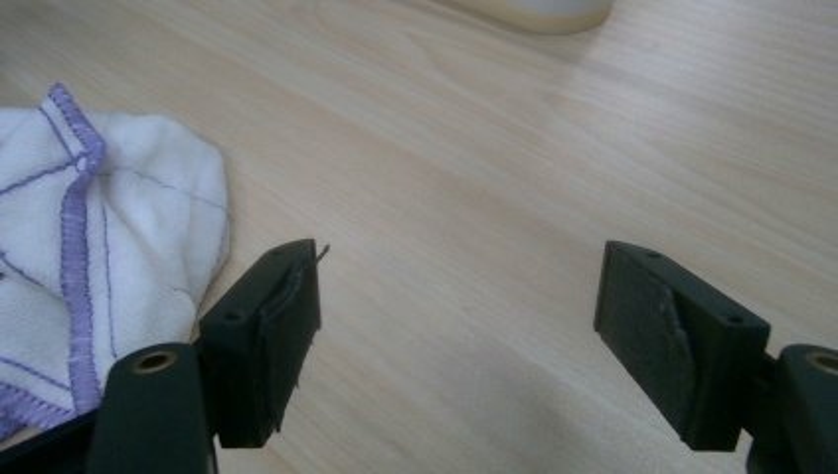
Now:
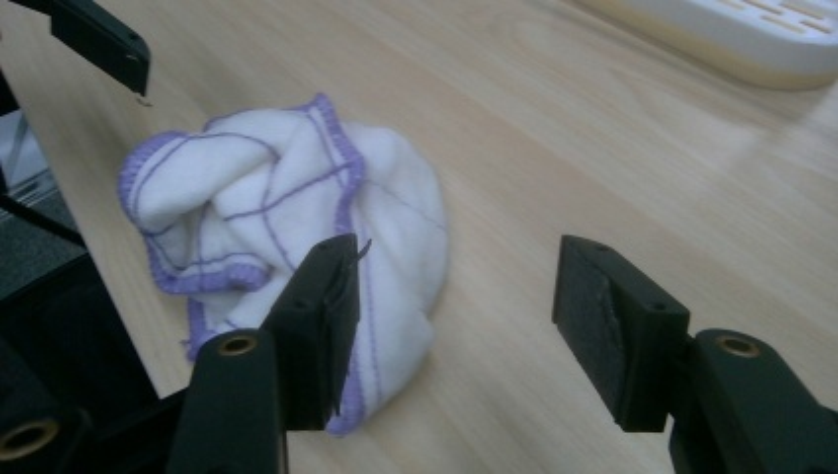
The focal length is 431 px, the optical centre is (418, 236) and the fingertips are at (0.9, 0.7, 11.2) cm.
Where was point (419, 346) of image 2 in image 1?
[171, 325]
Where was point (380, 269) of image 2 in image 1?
[122, 253]
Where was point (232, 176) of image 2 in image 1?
out of view
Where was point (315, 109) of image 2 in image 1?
[48, 100]
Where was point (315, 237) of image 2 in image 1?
[44, 233]
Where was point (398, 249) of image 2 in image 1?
[150, 232]
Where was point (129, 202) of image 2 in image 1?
out of view
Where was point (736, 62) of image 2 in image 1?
[517, 13]
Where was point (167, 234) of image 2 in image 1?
out of view
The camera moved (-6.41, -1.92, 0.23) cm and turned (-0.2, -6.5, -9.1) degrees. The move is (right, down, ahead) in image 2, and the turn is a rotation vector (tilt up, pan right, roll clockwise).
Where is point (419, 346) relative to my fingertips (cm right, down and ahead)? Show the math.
Same point in image 1: (171, 325)
Lens distortion: small
With the camera's turn undone = (171, 325) rotated by (0.2, 6.5, 9.1) degrees = (222, 284)
Parallax in x = 222 - 419 = -197 px
Pixels from centre = 222 - 418 = -196 px
Depth = (focal length * move right - pixels from centre * move ahead) / parallax = (431 * (-6.41) - (-196) * 0.23) / (-197) = (-2762.71 - (-45.08)) / (-197) = -2717.63 / (-197) = 13.8 cm
Right of the camera = (x - centre x) * depth / focal length = (419 - 418) * 13.8 / 431 = 0.0 cm
Down from the camera = (y - centre y) * depth / focal length = (346 - 236) * 13.8 / 431 = 3.5 cm
Offset = (right, down, depth) - fingertips = (0.0, 3.5, 13.8) - (0.9, 0.7, 11.2) = (-0.9, 2.8, 2.6) cm
Between the fingers? no
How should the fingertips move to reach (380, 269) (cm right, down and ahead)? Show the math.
Same point in image 1: (122, 253)
Lens distortion: small
With the camera's turn undone = (122, 253) rotated by (0.2, 6.5, 9.1) degrees = (190, 210)
Parallax in x = 190 - 380 = -190 px
Pixels from centre = 190 - 418 = -228 px
Depth = (focal length * move right - pixels from centre * move ahead) / parallax = (431 * (-6.41) - (-228) * 0.23) / (-190) = (-2762.71 - (-52.44)) / (-190) = -2710.27 / (-190) = 14.3 cm
Right of the camera = (x - centre x) * depth / focal length = (380 - 418) * 14.3 / 431 = -1.3 cm
Down from the camera = (y - centre y) * depth / focal length = (269 - 236) * 14.3 / 431 = 1.1 cm
Offset = (right, down, depth) - fingertips = (-1.3, 1.1, 14.3) - (0.9, 0.7, 11.2) = (-2.2, 0.4, 3.1) cm
Between the fingers? no
